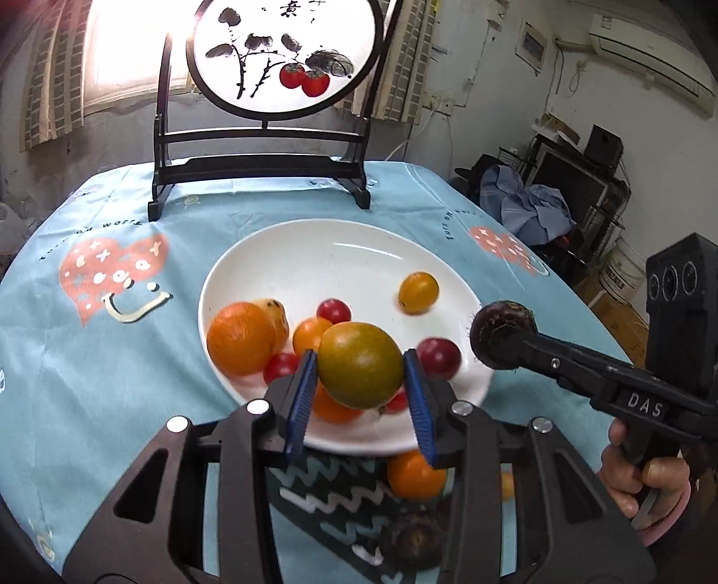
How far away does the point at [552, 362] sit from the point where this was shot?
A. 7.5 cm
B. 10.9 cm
B
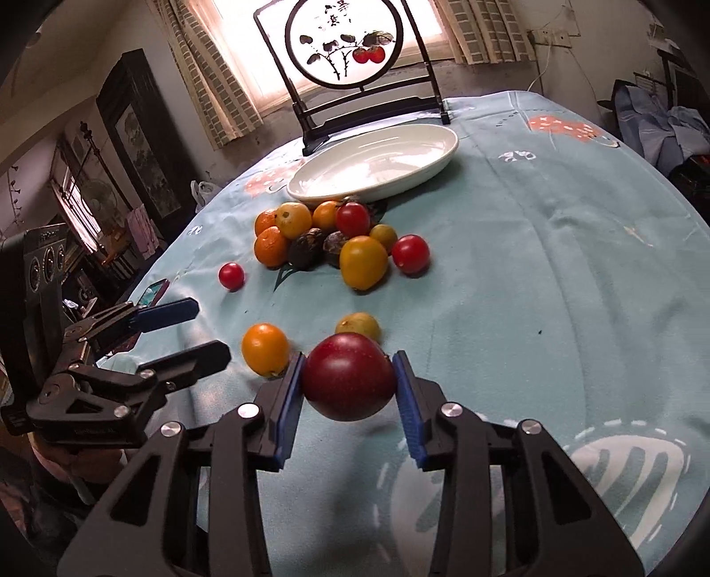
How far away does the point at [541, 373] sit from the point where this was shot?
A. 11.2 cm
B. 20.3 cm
A
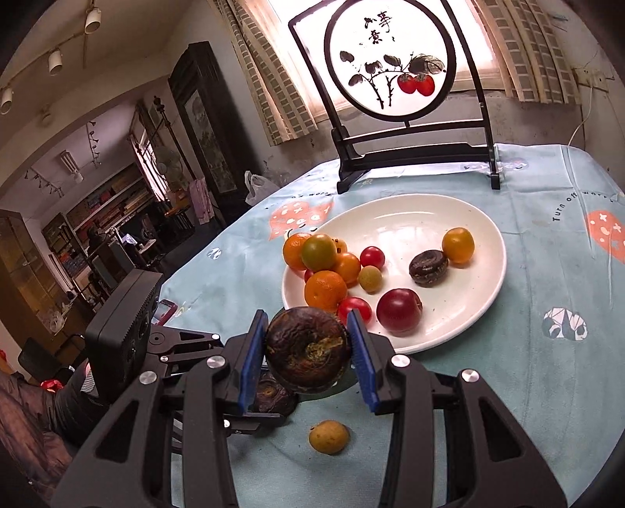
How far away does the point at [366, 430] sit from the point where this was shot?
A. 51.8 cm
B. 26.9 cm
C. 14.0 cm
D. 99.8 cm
C
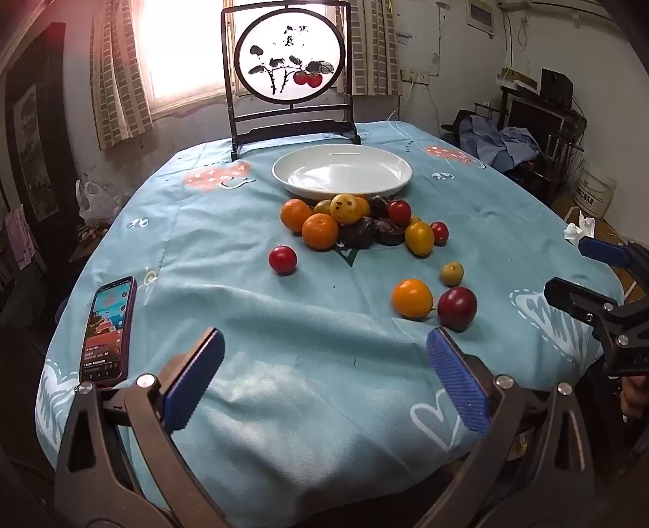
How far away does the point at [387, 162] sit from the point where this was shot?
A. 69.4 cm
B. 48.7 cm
B
